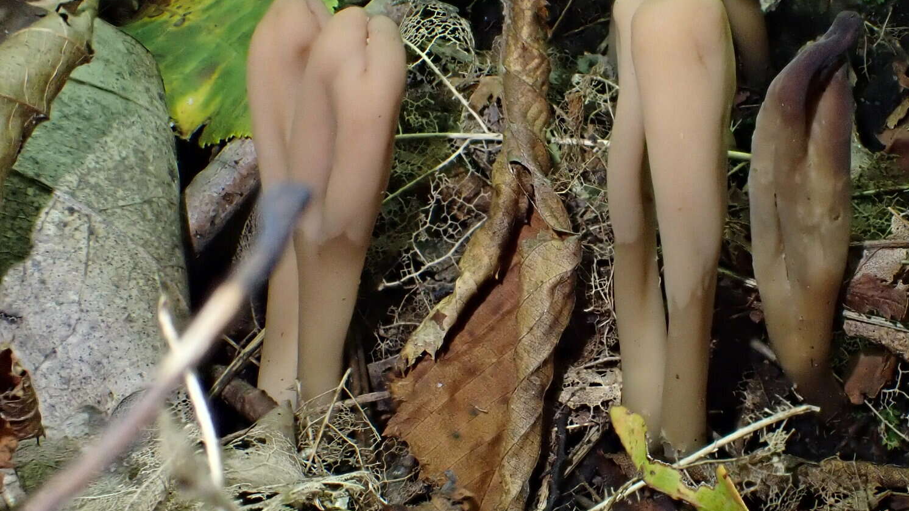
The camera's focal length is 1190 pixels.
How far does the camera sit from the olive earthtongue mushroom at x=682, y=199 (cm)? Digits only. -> 12.5
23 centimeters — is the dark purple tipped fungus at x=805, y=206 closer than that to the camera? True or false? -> true
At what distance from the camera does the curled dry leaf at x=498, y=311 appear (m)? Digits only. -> 0.148
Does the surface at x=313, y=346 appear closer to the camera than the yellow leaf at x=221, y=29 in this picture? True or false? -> true
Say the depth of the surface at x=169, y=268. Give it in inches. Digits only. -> 5.7
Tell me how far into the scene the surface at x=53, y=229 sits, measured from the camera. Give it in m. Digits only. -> 0.137
